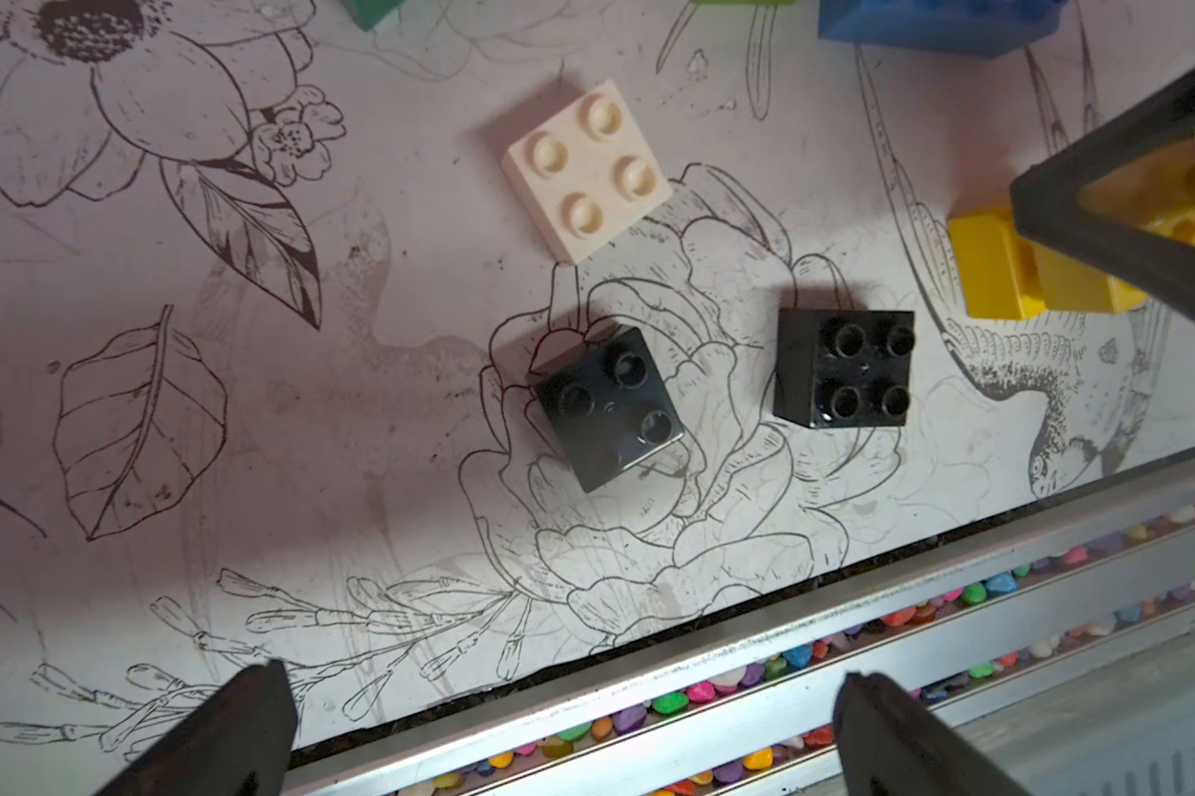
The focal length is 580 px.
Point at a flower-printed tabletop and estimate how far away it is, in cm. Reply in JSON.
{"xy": [34, 270], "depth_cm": 14.3}
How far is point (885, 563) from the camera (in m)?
0.20
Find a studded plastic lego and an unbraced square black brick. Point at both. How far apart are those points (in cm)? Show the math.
Studded plastic lego: pixel (610, 404), depth ~ 15.2 cm
Unbraced square black brick: pixel (843, 367), depth ~ 16.5 cm
Difference across the image ~ 6.8 cm
Depth difference = 16.5 - 15.2 = 1.3 cm
Total distance = sqrt(difference across the image**2 + depth difference**2) = sqrt(6.8**2 + 1.3**2) = 6.9 cm
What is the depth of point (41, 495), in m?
0.15
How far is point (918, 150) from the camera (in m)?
0.18
